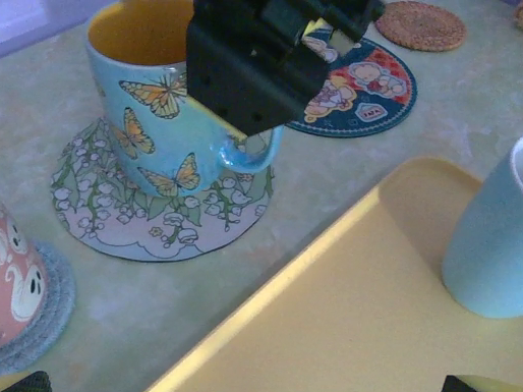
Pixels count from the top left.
(1) What is the remaining forward travel for the fingers to reach the round bear-print coaster at (368, 92)?
Solution: Approximately 35.8 cm.
(2) Is it a move to the right to line the TCP up with the cup at (505, 257)? (Y/N)
Solution: Y
(3) what's the side-to-side gap from the fingers to the tray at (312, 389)
Solution: Roughly 4.1 cm to the right.
(4) Compared with the jaws, is the round bear-print coaster at (368, 92) on the left or the right?
Solution: That's right.
